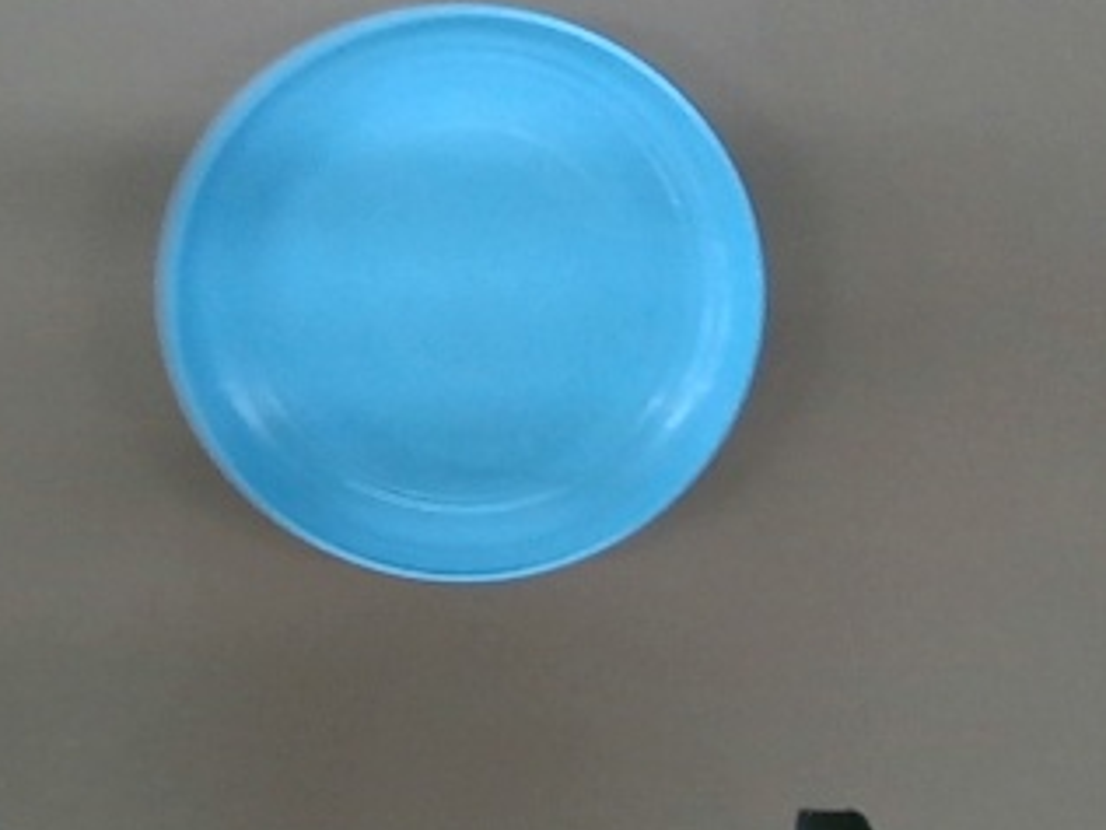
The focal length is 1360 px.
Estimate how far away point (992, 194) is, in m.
0.47
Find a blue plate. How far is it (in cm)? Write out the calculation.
Position in the image: (460, 285)
Opposite edges: (159, 292), (761, 292)
Span in pixels = 761 - 159 = 602 px
True span: about 19.7 cm
Distance from the camera = focal length * true span / span in pixels = 1360 * 19.7 / 602 = 44.5 cm
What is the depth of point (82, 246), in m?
0.46
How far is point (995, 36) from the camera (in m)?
0.45
